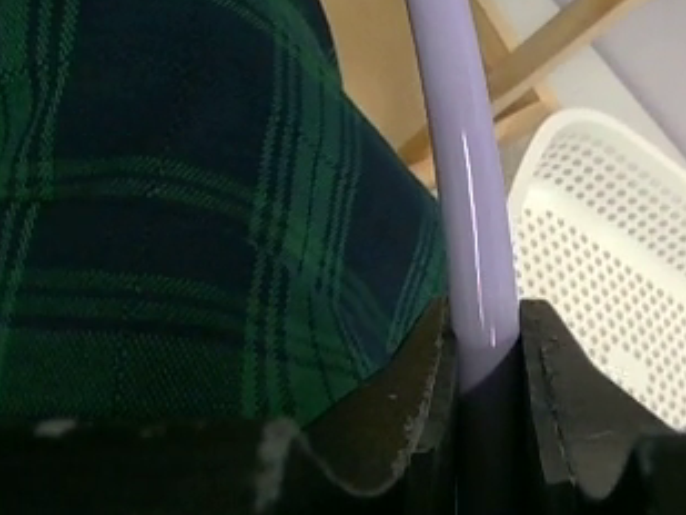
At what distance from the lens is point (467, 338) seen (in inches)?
4.53

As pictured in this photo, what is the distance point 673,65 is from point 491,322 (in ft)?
2.212

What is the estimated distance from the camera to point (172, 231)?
0.178 m

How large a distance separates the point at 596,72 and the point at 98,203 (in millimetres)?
635

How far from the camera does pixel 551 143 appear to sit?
58.1 centimetres

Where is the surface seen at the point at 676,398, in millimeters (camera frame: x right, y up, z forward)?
(251, -110, 642)

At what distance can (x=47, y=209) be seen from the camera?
178 mm

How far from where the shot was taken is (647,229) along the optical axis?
65.1 cm

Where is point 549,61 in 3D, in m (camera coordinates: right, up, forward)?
(0.106, 0.101, 0.442)

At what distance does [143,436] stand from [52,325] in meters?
0.142

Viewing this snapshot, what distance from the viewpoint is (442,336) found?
0.117 m

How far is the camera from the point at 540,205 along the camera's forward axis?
24.88 inches

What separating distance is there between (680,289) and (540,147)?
22.2cm

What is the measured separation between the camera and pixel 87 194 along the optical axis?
17.9 centimetres

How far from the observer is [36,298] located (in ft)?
0.573

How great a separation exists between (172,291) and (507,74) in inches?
13.03

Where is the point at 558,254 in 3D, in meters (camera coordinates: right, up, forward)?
(0.157, 0.000, 0.630)
